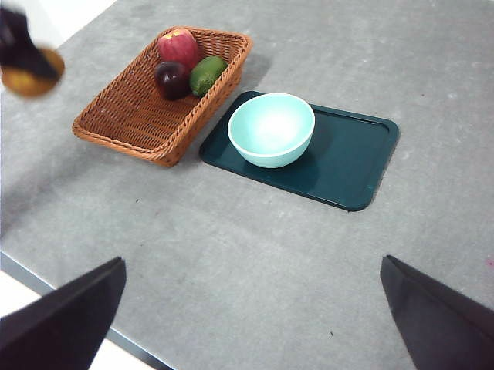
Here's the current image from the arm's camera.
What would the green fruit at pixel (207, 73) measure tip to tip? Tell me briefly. Probably 7.5 centimetres.
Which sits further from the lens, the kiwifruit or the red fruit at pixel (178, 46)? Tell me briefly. I think the red fruit.
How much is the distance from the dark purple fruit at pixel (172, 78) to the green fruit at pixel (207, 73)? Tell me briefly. Looks like 5.8 centimetres.
